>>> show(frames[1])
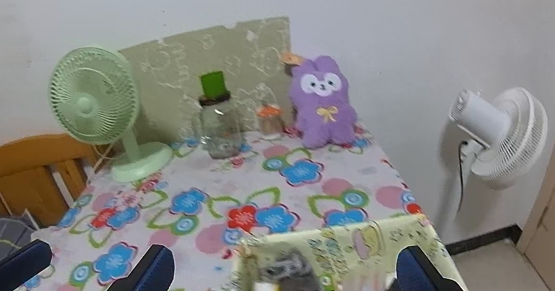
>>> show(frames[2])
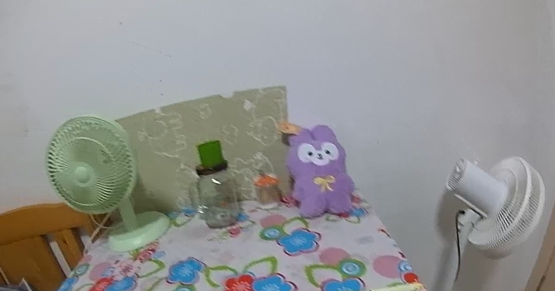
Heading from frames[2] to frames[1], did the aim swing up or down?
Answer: down
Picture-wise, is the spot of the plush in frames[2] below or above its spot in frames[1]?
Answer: below
